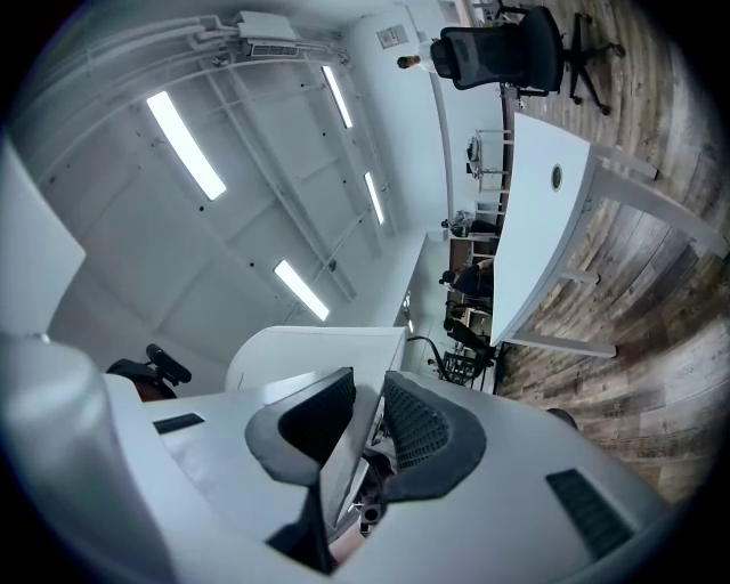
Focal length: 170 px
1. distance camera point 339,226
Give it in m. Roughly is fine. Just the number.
3.7
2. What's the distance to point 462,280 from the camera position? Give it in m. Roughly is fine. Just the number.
2.3
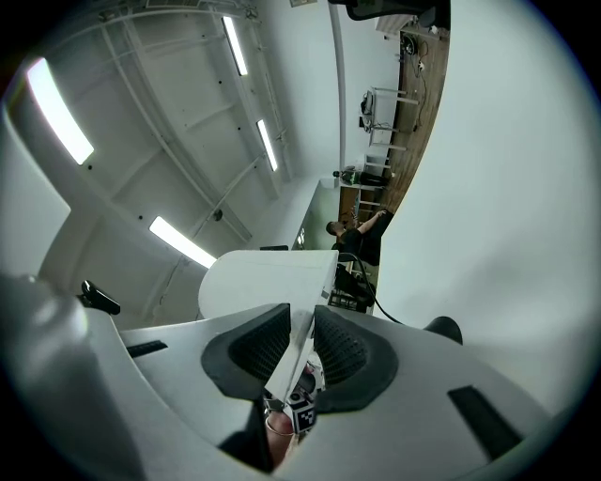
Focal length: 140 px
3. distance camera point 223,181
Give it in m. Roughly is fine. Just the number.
2.7
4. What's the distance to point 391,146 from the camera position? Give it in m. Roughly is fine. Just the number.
2.2
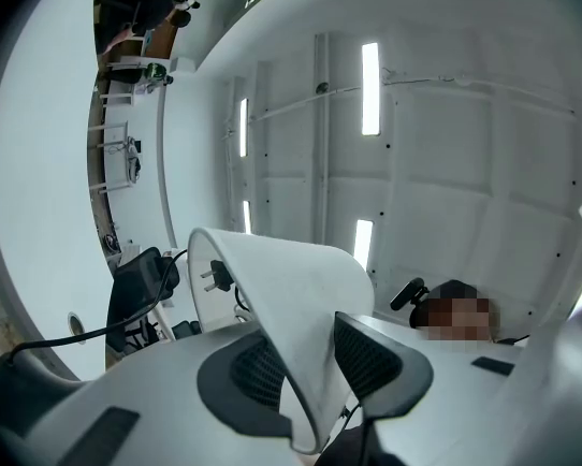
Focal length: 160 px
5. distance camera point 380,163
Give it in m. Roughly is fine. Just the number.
2.1
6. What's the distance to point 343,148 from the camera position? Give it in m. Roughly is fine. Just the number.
2.5
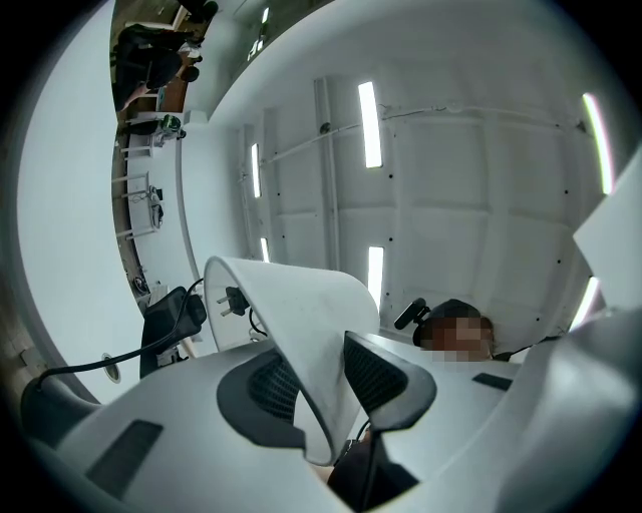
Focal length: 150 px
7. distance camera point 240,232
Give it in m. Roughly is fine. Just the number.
4.1
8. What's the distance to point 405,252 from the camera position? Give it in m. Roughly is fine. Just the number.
2.4
